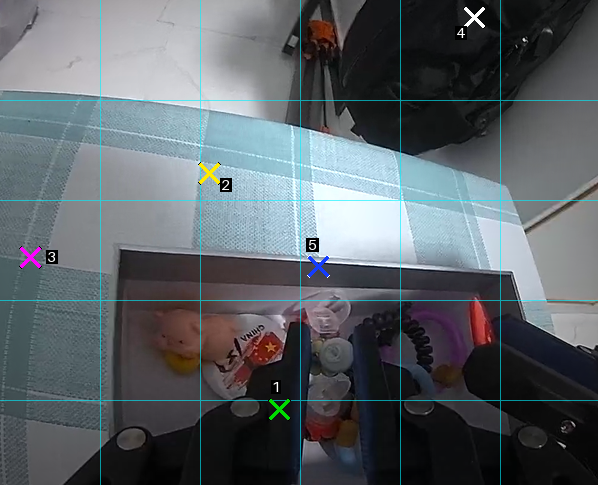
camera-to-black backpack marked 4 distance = 29.7 cm
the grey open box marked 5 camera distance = 13.4 cm
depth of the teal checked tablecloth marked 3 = 14.2 cm
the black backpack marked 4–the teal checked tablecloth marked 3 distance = 41.7 cm
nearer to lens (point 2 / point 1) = point 1
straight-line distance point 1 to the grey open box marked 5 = 6.4 cm
